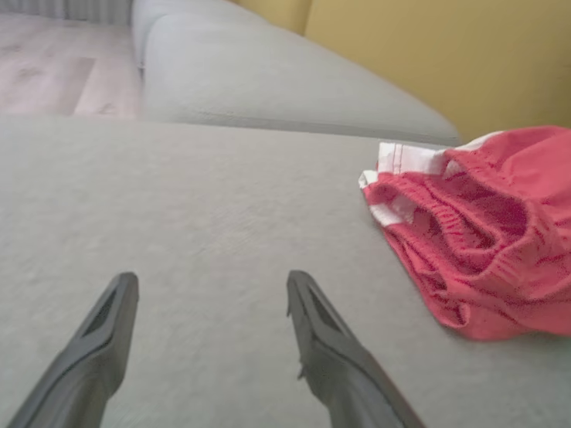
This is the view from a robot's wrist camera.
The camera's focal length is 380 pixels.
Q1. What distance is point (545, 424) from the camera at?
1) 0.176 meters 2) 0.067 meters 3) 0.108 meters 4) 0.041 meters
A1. 1) 0.176 meters

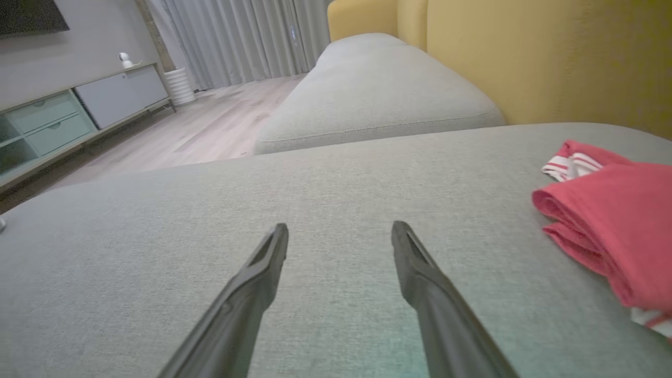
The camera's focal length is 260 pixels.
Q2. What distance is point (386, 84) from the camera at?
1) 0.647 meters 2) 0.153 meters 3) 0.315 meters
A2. 1) 0.647 meters

